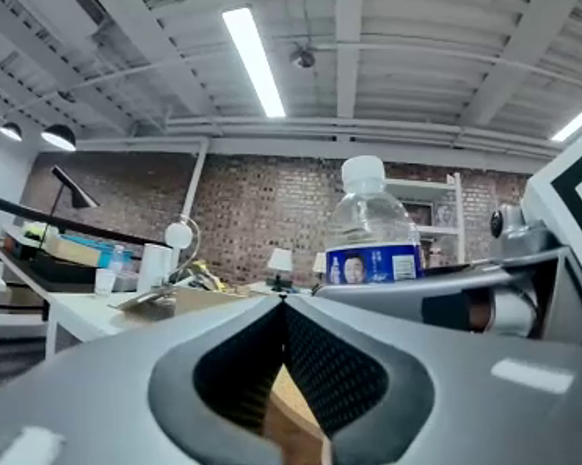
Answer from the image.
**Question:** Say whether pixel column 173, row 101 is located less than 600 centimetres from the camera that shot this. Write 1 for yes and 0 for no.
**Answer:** 1

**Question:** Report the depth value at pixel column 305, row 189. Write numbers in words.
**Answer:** Two hundred eighty-nine centimetres

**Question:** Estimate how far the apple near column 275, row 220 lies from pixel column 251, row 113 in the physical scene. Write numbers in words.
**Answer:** Can't see any apple

